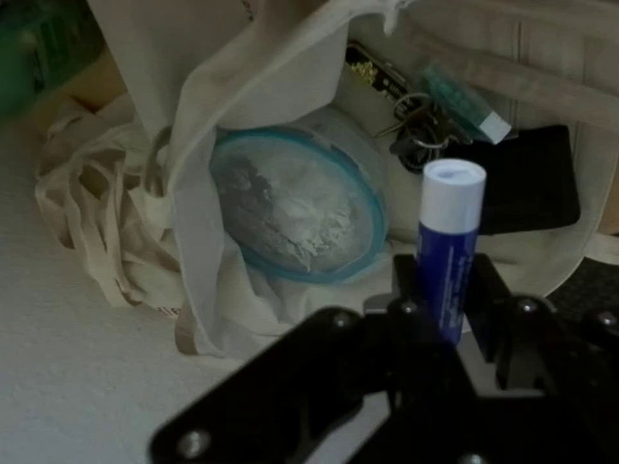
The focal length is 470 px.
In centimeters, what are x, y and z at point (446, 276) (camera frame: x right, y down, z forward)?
(4.3, 1.4, 14.6)

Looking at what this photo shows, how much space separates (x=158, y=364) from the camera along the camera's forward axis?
57.6 centimetres

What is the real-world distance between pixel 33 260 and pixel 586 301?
3.931ft

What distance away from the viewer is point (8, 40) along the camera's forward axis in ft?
1.090

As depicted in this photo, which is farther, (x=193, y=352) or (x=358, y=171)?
(x=193, y=352)

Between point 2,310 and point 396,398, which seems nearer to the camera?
point 396,398

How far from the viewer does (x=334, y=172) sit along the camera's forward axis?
0.342m

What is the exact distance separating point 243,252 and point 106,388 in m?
0.243

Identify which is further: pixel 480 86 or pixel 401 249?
pixel 401 249

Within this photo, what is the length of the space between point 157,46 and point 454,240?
324 millimetres

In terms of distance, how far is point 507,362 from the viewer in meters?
0.122

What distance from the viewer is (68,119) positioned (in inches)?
19.66

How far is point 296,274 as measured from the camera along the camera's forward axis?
1.421 feet

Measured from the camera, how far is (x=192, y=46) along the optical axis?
38.2 centimetres

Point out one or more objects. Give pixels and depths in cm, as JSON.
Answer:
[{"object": "flat black pouch", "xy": [534, 184], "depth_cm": 35.2}, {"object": "white cap", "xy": [452, 200], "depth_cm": 13.5}]

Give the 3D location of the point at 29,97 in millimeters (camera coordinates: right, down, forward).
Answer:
(-205, -99, 371)

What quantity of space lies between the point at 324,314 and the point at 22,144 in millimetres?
534

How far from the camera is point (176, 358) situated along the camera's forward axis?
0.587 meters
